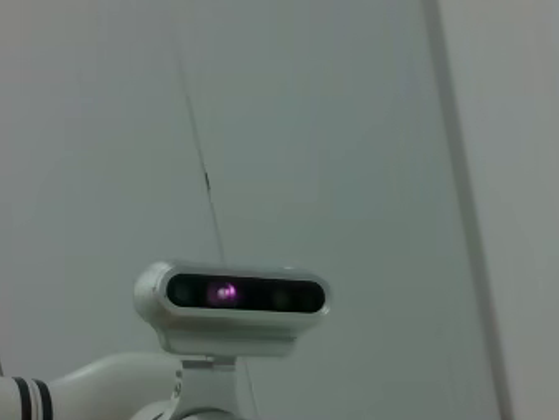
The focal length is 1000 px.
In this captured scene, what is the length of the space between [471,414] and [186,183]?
50.9 cm

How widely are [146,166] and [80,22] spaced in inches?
8.36

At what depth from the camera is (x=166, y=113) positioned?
54.97 inches

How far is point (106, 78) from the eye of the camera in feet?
4.58

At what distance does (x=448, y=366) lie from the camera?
1376 millimetres

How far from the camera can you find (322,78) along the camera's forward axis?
1390mm

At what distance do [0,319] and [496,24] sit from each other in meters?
0.77

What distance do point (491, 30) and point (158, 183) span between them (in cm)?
49.9

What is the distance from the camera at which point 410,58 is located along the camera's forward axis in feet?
4.54

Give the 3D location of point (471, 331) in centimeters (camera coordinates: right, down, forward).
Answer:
(26.5, 16.7, 137.3)

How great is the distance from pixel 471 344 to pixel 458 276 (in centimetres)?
9.6

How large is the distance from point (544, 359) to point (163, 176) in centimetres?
57.0

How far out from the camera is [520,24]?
1089 millimetres

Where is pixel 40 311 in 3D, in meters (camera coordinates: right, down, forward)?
(-0.334, 0.142, 1.402)

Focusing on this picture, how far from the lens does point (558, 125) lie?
1.03 metres

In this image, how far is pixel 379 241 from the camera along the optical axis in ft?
4.54

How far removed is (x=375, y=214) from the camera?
138.5 centimetres

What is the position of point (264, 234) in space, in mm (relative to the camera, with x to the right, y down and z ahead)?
(-21, 35, 1396)
